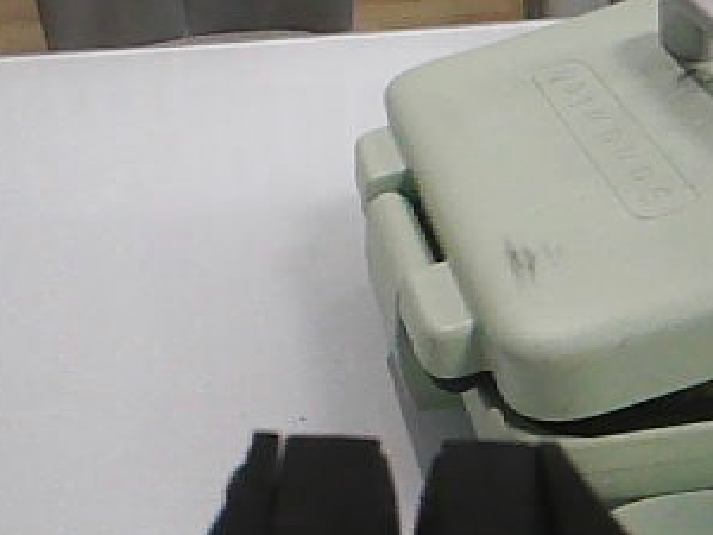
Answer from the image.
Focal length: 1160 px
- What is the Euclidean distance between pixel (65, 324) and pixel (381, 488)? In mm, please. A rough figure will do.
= 509
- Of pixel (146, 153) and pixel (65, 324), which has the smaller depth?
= pixel (65, 324)
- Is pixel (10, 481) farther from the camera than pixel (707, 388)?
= Yes.
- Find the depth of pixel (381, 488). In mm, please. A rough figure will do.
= 103
